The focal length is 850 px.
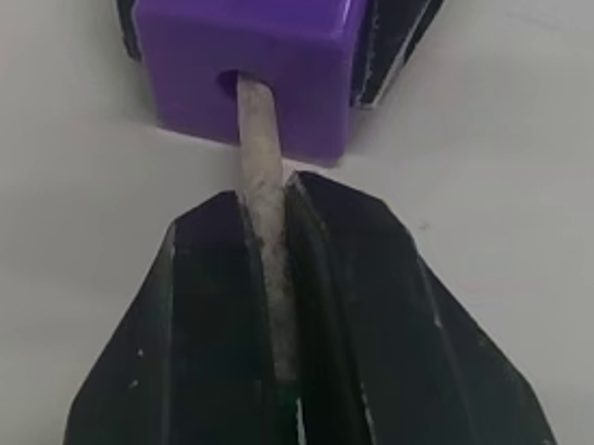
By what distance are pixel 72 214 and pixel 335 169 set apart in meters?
0.038

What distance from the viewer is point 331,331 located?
75mm

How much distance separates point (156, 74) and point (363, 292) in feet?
0.177

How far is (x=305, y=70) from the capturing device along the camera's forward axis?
0.107 m

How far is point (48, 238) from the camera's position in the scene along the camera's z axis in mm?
118

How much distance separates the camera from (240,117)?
0.363 ft

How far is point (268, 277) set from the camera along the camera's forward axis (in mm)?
96

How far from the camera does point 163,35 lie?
0.108 m

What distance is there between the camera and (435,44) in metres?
0.134

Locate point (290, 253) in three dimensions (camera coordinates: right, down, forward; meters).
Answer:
(-0.001, 0.003, 0.095)

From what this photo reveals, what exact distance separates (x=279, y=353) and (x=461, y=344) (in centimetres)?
2.3

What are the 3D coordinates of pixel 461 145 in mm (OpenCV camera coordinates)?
(23, -11, 127)

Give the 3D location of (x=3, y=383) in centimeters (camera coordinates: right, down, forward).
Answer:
(-3.8, 2.1, 10.9)

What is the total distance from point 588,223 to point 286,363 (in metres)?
0.055

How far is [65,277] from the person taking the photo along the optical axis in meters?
0.115

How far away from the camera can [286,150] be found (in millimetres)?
123
